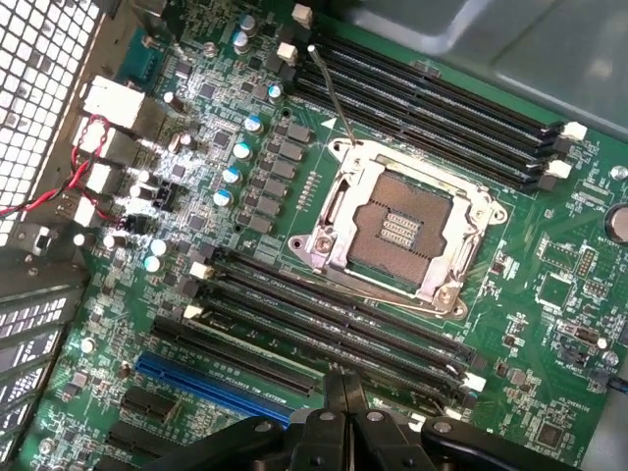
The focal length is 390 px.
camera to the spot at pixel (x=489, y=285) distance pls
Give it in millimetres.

Looks like 209 millimetres.

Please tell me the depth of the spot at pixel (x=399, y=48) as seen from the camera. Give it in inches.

Looks like 8.1 inches.

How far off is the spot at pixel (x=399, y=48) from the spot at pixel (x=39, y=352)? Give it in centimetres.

Roughly 24.4 centimetres in a straight line.

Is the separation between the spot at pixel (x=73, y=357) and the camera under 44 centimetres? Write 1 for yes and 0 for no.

1

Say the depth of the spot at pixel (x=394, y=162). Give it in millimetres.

About 208 millimetres from the camera.

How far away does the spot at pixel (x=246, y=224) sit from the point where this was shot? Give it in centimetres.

Somewhere near 20.7 centimetres.

